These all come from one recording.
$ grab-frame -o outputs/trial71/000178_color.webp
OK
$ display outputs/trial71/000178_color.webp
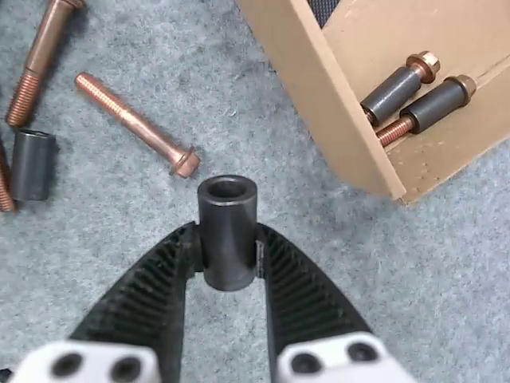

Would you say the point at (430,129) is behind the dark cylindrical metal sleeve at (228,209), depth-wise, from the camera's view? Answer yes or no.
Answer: Yes
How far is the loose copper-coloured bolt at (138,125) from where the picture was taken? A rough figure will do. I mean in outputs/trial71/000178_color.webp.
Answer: That's 190mm.
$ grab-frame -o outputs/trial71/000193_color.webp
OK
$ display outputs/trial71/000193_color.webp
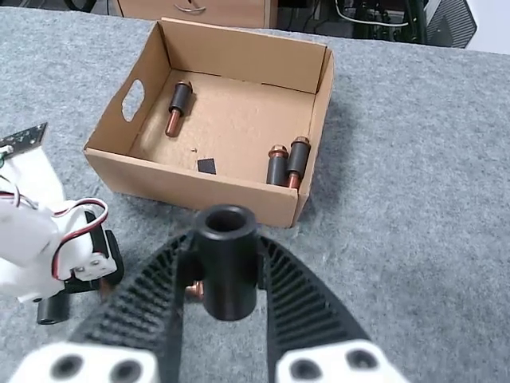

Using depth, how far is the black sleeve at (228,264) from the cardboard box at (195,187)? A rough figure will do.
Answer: My estimate is 192mm.
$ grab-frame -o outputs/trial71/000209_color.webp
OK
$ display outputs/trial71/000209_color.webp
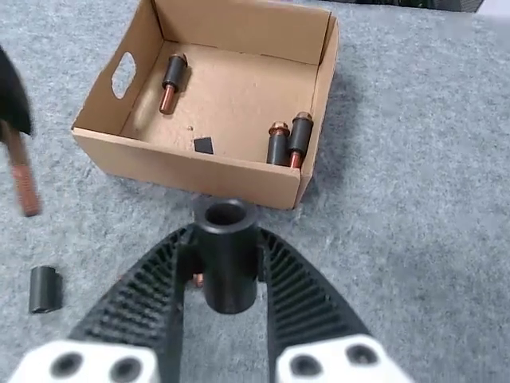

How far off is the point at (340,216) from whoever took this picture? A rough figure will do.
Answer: I'd estimate 313mm.
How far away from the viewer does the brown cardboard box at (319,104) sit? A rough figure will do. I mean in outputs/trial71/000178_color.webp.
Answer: It's roughly 174mm from the lens.
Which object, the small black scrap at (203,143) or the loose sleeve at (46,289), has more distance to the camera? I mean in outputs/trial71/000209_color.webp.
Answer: The small black scrap.
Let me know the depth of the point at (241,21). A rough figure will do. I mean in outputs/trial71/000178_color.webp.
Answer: Its depth is about 196mm.
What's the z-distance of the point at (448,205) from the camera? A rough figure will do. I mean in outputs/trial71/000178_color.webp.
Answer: It's roughly 253mm from the lens.
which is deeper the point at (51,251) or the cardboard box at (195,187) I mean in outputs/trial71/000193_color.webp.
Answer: The cardboard box at (195,187) sits farther back.
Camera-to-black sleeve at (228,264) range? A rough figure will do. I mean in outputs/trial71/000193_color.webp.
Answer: About 118mm from the camera.
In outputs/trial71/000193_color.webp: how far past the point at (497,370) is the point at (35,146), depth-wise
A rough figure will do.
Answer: My estimate is 108mm.
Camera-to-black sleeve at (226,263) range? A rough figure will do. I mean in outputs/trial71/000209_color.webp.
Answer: Looks like 119mm.
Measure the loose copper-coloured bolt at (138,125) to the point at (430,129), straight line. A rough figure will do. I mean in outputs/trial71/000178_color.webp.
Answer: It's about 168mm.
